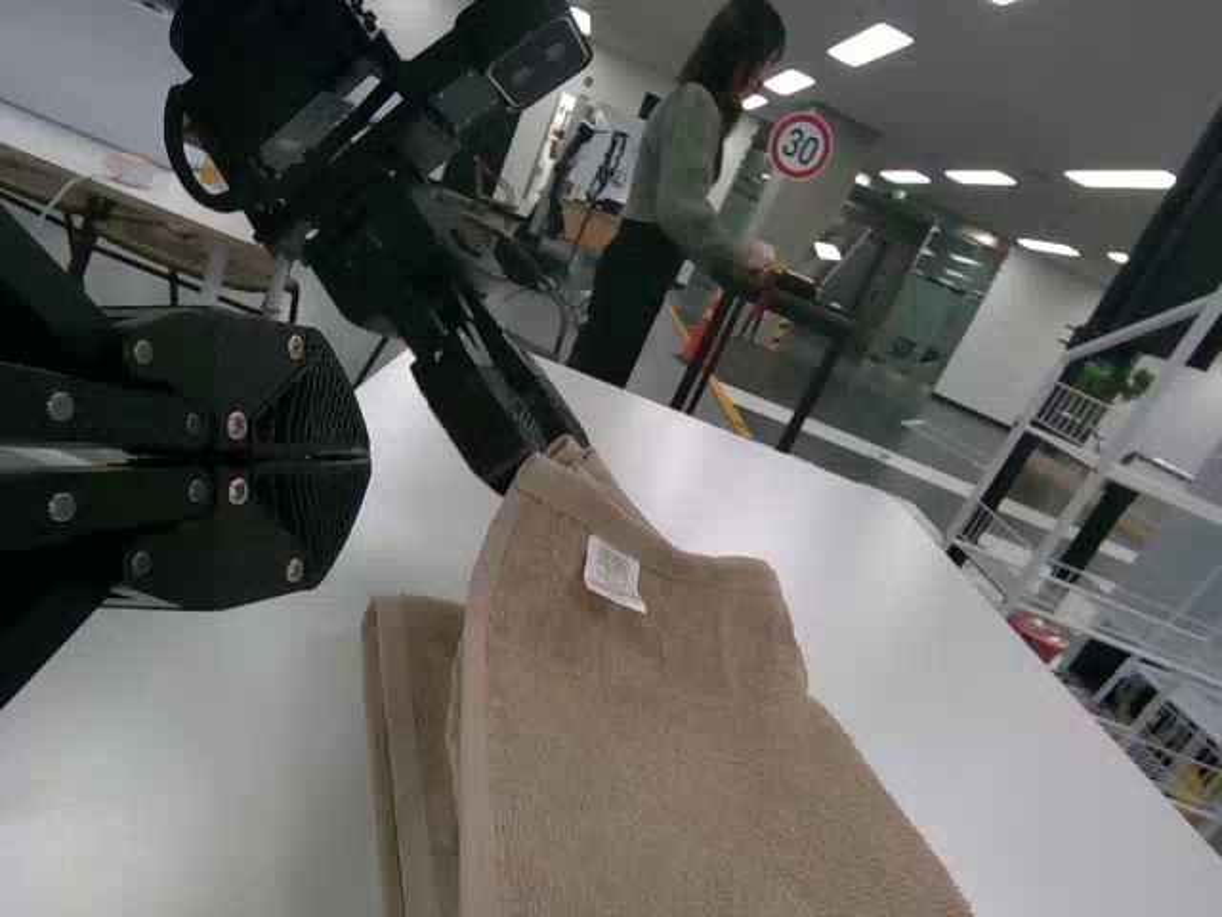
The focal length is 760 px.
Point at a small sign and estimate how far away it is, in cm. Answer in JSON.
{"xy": [799, 144], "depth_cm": 505.1}
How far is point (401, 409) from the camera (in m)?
0.57
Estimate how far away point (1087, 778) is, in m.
0.46
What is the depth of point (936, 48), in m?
4.97
